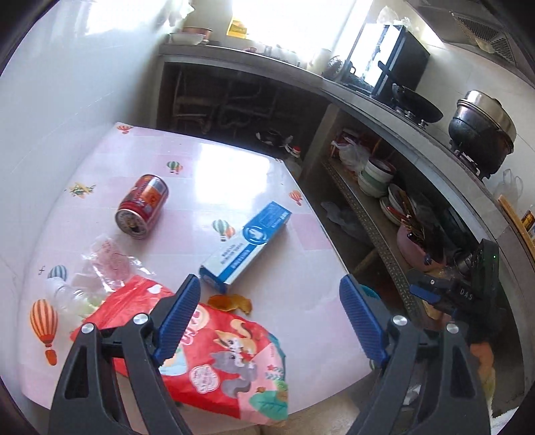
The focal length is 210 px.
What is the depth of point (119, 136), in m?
0.448
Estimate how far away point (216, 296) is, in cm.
25.1
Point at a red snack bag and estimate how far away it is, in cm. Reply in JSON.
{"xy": [225, 366], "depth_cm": 15.0}
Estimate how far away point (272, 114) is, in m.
1.349
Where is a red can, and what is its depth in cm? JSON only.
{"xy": [138, 212], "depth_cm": 24.7}
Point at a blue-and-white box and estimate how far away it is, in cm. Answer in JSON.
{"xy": [223, 266], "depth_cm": 26.1}
